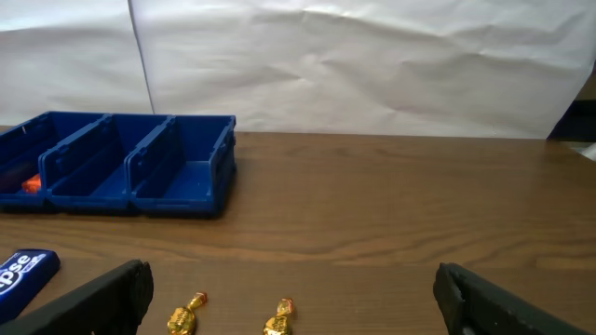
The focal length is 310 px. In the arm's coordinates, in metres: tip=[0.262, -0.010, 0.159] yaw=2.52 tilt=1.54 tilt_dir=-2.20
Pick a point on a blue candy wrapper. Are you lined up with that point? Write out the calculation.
Blue candy wrapper: at (32, 265)
Going straight down, the gripper lands: below the picture
Offset right in the picture ≈ -0.246 m
Offset up in the picture ≈ 0.124 m
Picture right, in the arm's axes = (cos(yaw), sin(yaw)) = (cos(2.52), sin(2.52)) = (-0.813, 0.582)
Picture up, in the arm's axes = (-sin(yaw), cos(yaw)) = (-0.582, -0.813)
Move = offset right * picture right + offset up * picture up = -0.246 * (-0.813, 0.582) + 0.124 * (-0.582, -0.813) = (0.128, -0.244) m
Target = tip + move = (0.262, -0.010) + (0.128, -0.244) = (0.390, -0.254) m
Distance to move = sqrt(0.128^2 + (-0.244)^2) = 0.276 m
Lined up (within 0.02 m)? 0.276 >= 0.02, so no
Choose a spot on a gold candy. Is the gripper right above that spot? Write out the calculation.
Gold candy: at (182, 319)
Going straight down, the gripper lands: below the picture
Offset right in the picture ≈ -0.095 m
Offset up in the picture ≈ 0.085 m
Picture right, in the arm's axes = (cos(yaw), sin(yaw)) = (cos(2.52), sin(2.52)) = (-0.813, 0.582)
Picture up, in the arm's axes = (-sin(yaw), cos(yaw)) = (-0.582, -0.813)
Move = offset right * picture right + offset up * picture up = -0.095 * (-0.813, 0.582) + 0.085 * (-0.582, -0.813) = (0.028, -0.124) m
Target = tip + move = (0.262, -0.010) + (0.028, -0.124) = (0.290, -0.134) m
Distance to move = sqrt(0.028^2 + (-0.124)^2) = 0.127 m
Lined up (within 0.02 m)? 0.127 >= 0.02, so no
